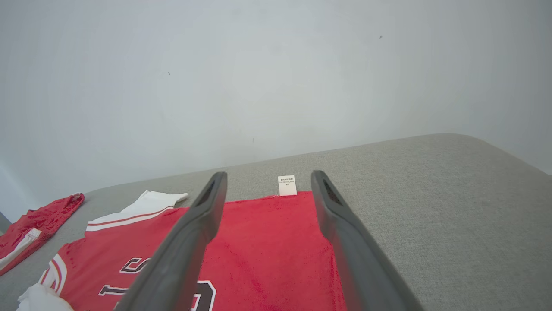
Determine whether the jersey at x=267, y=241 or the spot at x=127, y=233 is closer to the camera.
I'd say the jersey at x=267, y=241.

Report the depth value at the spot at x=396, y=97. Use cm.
53.8 cm from the camera.

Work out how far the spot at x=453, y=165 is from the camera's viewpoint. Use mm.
Looks like 318 mm.

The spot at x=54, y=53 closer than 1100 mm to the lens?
yes

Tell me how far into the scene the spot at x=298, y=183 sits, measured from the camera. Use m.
Around 0.358 m.

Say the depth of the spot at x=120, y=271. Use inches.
Roughly 10.7 in.

